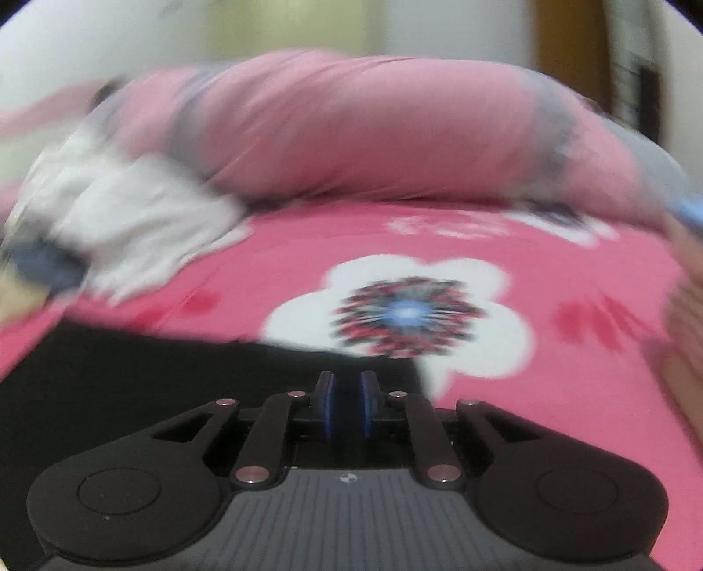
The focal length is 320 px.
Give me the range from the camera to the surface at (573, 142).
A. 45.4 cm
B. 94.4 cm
A
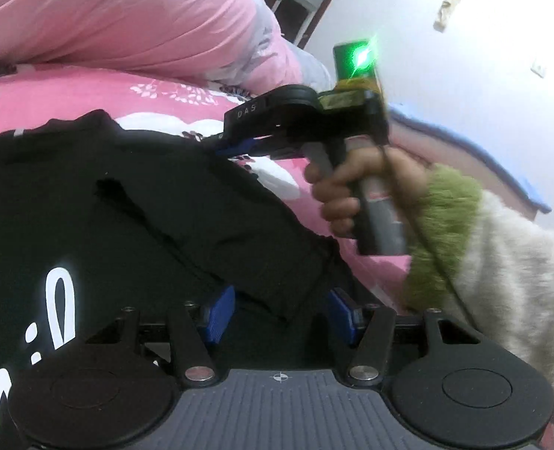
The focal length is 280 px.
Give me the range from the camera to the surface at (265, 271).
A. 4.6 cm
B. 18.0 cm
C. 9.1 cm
B
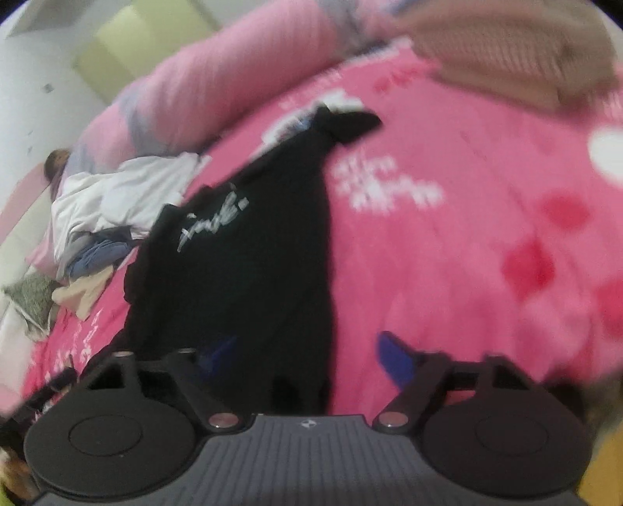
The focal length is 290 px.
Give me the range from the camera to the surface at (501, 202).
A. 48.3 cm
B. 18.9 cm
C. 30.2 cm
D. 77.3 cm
B
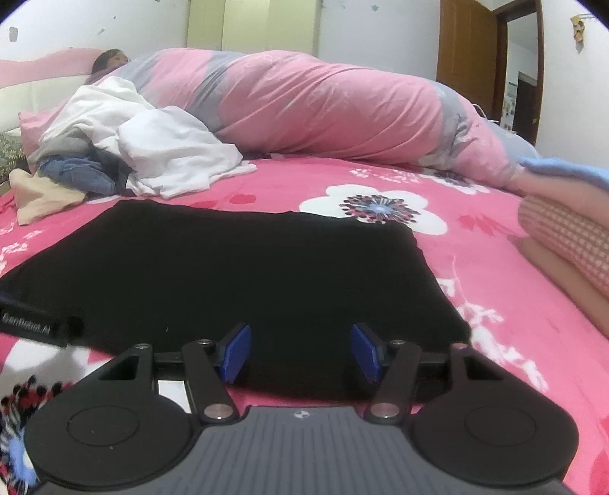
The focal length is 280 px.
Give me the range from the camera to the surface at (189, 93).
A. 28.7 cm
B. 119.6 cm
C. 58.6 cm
C
